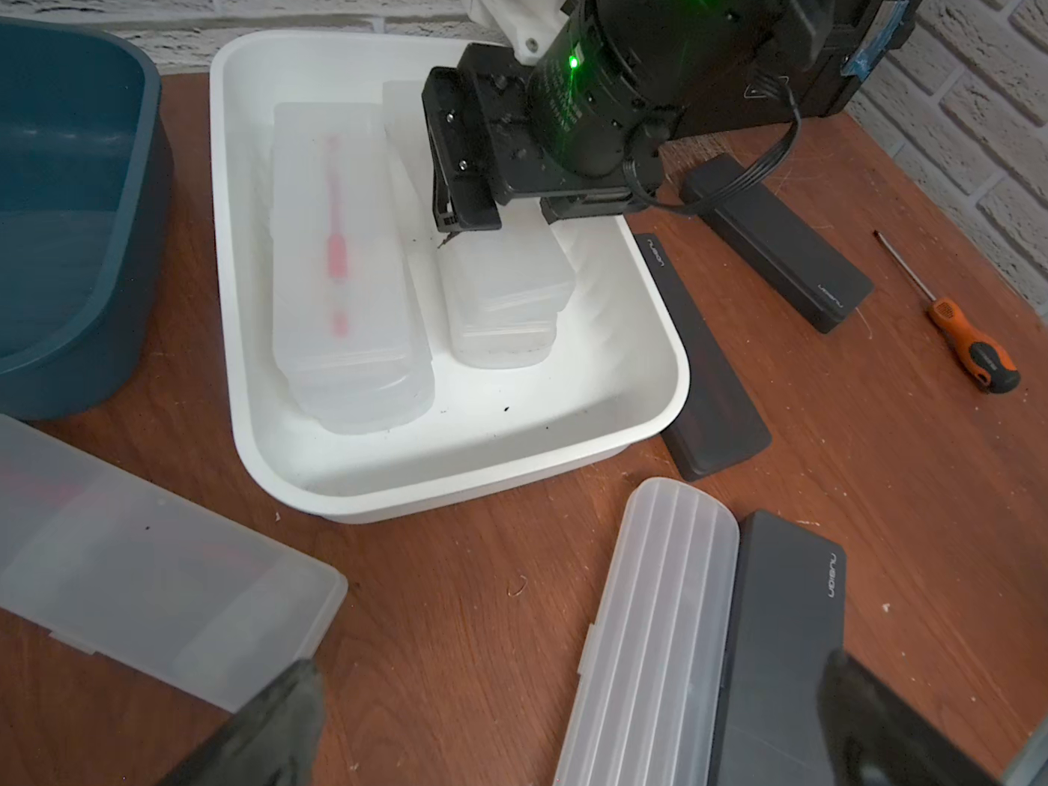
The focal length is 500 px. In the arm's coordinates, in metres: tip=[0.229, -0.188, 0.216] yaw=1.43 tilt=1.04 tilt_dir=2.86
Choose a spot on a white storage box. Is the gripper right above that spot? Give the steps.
White storage box: pixel (458, 489)
Spot straight below the gripper: (482, 701)
Offset right in the picture ≈ -0.025 m
Offset up in the picture ≈ 0.079 m
Picture right, in the arm's axes = (cos(yaw), sin(yaw)) = (cos(1.43), sin(1.43)) = (0.140, 0.990)
Picture up, in the arm's axes = (-sin(yaw), cos(yaw)) = (-0.990, 0.140)
Move = offset right × picture right + offset up × picture up = -0.025 × (0.140, 0.990) + 0.079 × (-0.990, 0.140) = (-0.082, -0.014) m
New position = tip + move = (0.229, -0.188) + (-0.082, -0.014) = (0.147, -0.202) m
Length of the move = √((-0.082)² + (-0.014)²) = 0.083 m
Lined up (within 0.02 m)? 0.083 ≥ 0.02, so no
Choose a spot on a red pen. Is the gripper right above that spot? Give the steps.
Red pen: pixel (341, 272)
Spot straight below the gripper: (482, 701)
Offset right in the picture ≈ -0.107 m
Offset up in the picture ≈ 0.202 m
Picture right, in the arm's axes = (cos(yaw), sin(yaw)) = (cos(1.43), sin(1.43)) = (0.140, 0.990)
Picture up, in the arm's axes = (-sin(yaw), cos(yaw)) = (-0.990, 0.140)
Move = offset right × picture right + offset up × picture up = -0.107 × (0.140, 0.990) + 0.202 × (-0.990, 0.140) = (-0.215, -0.078) m
New position = tip + move = (0.229, -0.188) + (-0.215, -0.078) = (0.014, -0.266) m
Length of the move = √((-0.215)² + (-0.078)²) = 0.229 m
Lined up (within 0.02 m)? 0.229 ≥ 0.02, so no
